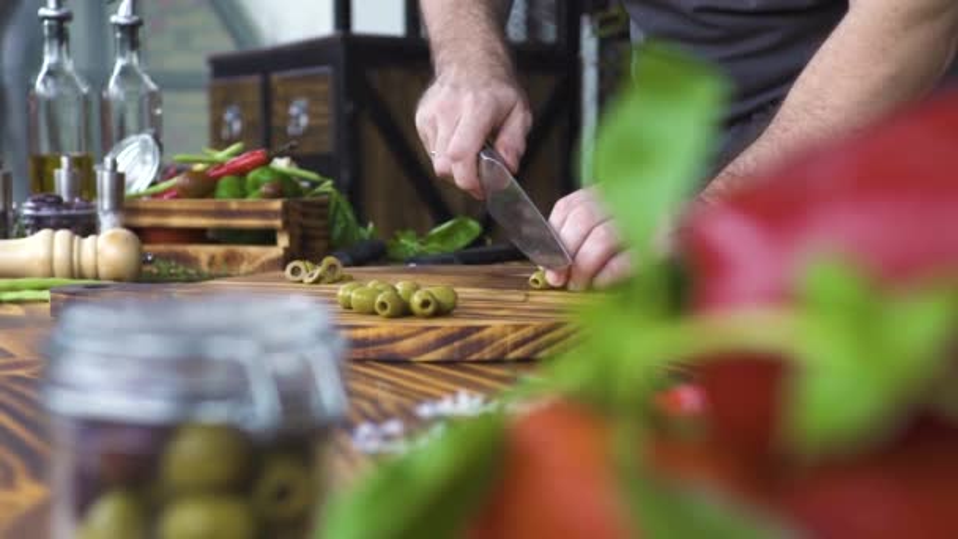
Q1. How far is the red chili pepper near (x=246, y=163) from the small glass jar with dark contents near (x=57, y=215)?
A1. 37.9 centimeters

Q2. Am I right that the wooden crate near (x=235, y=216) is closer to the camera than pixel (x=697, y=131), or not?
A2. no

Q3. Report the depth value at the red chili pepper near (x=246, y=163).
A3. 209.9 centimeters

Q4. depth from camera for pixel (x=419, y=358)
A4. 125.5 centimeters

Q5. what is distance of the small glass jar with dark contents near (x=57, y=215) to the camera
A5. 175.1 centimeters

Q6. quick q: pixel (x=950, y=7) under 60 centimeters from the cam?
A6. no

